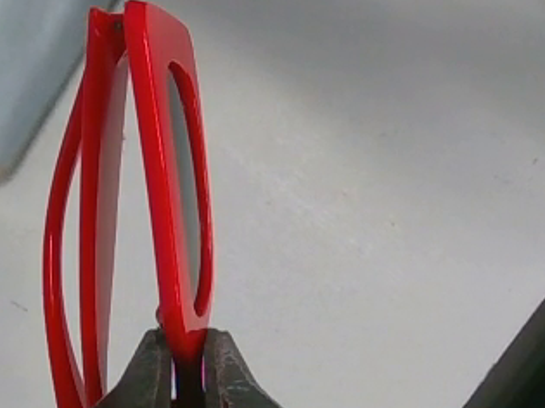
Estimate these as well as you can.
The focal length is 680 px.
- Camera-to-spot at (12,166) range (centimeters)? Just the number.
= 34.6
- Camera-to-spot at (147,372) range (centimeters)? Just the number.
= 12.3
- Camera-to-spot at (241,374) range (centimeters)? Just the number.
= 12.5
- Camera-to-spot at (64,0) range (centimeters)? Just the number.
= 35.5
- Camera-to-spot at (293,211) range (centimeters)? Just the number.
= 37.8
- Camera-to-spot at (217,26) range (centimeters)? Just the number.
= 37.2
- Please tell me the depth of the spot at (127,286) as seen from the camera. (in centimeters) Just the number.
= 35.8
